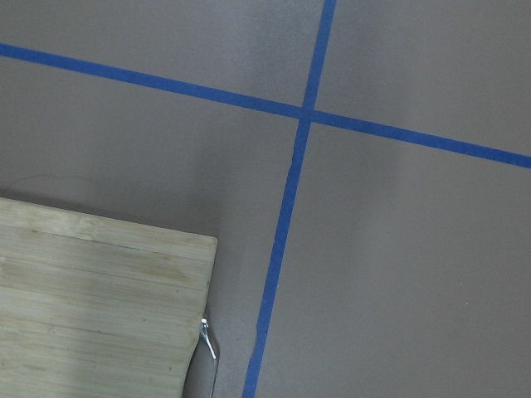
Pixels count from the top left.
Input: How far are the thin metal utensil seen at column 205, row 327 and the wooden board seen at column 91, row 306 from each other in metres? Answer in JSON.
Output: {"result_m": 0.090}
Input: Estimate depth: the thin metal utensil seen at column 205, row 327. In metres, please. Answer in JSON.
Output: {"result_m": 0.309}
